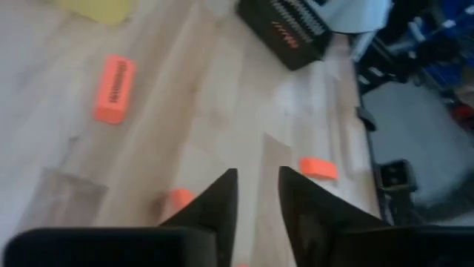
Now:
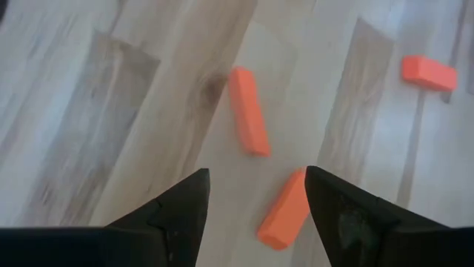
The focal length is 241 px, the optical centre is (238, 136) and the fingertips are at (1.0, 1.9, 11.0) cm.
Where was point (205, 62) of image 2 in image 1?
[149, 185]
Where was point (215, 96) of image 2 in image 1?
[159, 211]
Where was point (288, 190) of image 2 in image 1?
out of view
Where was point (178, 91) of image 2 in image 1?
[124, 213]
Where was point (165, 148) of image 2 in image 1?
out of view
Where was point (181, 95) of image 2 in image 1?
[128, 216]
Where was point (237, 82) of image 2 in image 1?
[178, 199]
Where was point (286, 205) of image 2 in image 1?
out of view
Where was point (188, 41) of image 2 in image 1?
[134, 167]
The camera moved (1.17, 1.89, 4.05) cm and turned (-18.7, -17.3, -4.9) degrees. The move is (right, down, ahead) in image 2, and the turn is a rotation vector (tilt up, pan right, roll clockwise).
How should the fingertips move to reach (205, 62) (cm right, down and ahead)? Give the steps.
Same point in image 1: (149, 185)
Lens distortion: small
With the camera's turn undone = (149, 185) rotated by (18.7, 17.3, 4.9) degrees = (226, 100)
Disparity in y = 100 - 62 = 38 px
Pixels from centre = 100 - 136 = -36 px
Depth = (focal length · move down - pixels from centre · move ahead) / disparity = (241 · 1.89 - (-36) · 4.05) / 38 = (455.49 - (-145.8)) / 38 = 601.29 / 38 = 15.8 cm
Right of the camera = (x - centre x) · depth / focal length = (205 - 238) · 15.8 / 241 = -2.2 cm
Down from the camera = (y - centre y) · depth / focal length = (62 - 136) · 15.8 / 241 = -4.9 cm
Offset = (right, down, depth) - fingertips = (-2.2, -4.9, 15.8) - (1.0, 1.9, 11.0) = (-3.2, -6.8, 4.8) cm
Between the fingers? no
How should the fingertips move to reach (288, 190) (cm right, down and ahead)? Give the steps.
Same point in image 1: out of view, so can't triangulate
Depth ≈ 16.6 cm
Right of the camera = (x - centre x) · depth / focal length = (288 - 238) · 16.6 / 241 = 3.4 cm
Down from the camera = (y - centre y) · depth / focal length = (190 - 136) · 16.6 / 241 = 3.7 cm
Offset = (right, down, depth) - fingertips = (3.4, 3.7, 16.6) - (1.0, 1.9, 11.0) = (2.4, 1.8, 5.6) cm
Between the fingers? no
